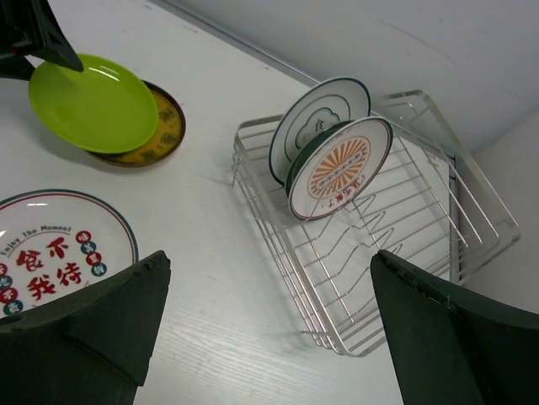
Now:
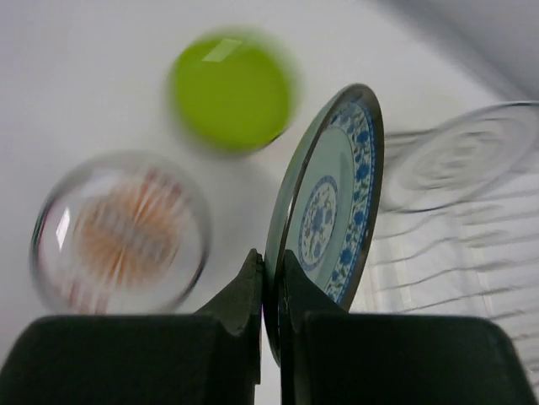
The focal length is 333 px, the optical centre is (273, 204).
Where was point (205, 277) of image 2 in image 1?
hidden
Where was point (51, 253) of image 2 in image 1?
out of view
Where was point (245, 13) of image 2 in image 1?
[140, 48]
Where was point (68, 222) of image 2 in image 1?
out of view
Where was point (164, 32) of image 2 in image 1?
hidden
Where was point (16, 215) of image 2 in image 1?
out of view
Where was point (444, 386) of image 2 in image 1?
on the gripper
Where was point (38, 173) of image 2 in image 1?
out of view
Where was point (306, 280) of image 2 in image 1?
on the gripper
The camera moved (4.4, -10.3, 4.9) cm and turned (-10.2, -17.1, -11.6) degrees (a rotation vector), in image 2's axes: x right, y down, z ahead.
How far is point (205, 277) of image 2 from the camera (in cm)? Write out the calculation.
Same point in image 1: hidden, so can't triangulate
Estimated depth ≈ 38.6 cm
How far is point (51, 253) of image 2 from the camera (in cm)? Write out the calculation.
Same point in image 1: out of view, so can't triangulate
Estimated depth ≈ 35.8 cm
